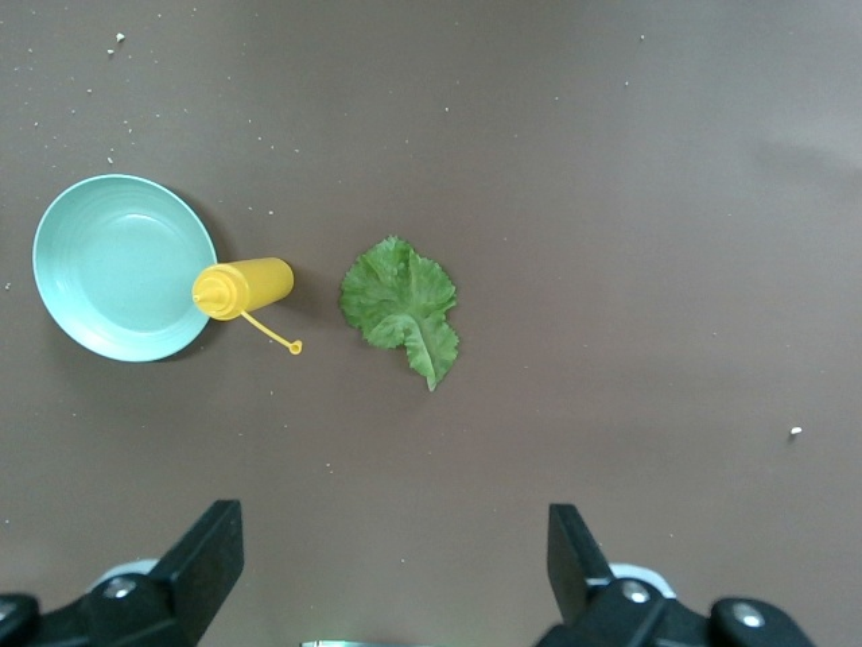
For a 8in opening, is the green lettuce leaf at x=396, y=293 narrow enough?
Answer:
yes
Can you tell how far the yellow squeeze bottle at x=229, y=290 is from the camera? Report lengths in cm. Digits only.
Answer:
42.8
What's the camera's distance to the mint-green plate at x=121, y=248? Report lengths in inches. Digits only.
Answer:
22.2
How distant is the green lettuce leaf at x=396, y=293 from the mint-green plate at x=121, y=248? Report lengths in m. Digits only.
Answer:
0.304
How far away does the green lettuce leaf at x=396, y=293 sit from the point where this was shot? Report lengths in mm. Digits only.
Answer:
566
